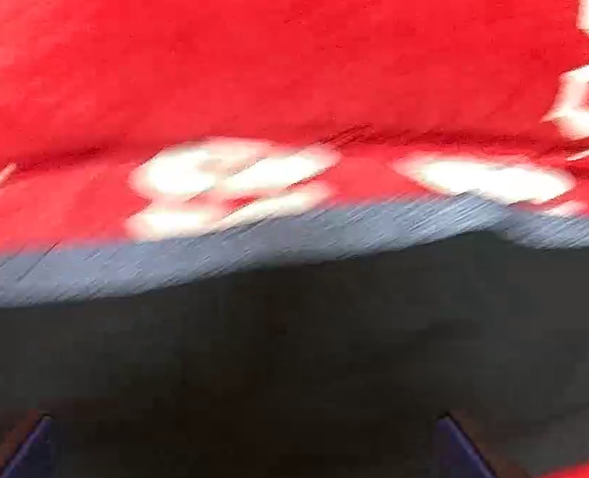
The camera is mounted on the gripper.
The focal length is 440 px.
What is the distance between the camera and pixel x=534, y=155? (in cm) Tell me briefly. Roughly 30.8 cm.
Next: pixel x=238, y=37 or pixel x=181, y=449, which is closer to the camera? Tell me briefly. pixel x=181, y=449
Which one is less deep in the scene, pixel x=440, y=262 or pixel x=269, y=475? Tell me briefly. Should be pixel x=269, y=475.
